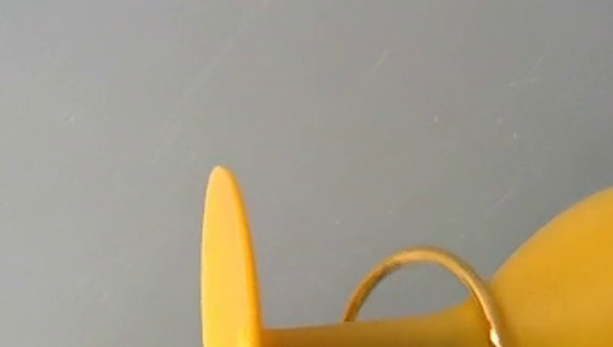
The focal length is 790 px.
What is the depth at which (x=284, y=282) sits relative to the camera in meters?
0.51

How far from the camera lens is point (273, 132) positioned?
0.42 m

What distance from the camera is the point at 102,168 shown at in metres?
0.41

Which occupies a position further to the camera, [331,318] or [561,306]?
[331,318]

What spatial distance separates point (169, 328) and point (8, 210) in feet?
0.48

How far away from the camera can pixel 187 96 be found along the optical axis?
0.39 meters

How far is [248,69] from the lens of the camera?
0.39 meters

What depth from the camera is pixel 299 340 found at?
15.9cm

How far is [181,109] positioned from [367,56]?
9.5cm

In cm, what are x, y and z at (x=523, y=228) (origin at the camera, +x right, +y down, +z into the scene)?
(14.2, 3.7, 51.5)

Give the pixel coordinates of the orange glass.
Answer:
(228, 284)

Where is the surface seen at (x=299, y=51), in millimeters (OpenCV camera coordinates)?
(-4, -57, 386)

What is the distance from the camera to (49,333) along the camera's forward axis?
500 mm

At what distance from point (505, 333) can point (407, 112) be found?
0.889 feet

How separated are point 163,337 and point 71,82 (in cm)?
21.7

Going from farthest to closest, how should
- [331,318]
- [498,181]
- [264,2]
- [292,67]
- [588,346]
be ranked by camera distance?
[331,318]
[498,181]
[292,67]
[264,2]
[588,346]

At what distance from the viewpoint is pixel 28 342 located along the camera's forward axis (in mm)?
502
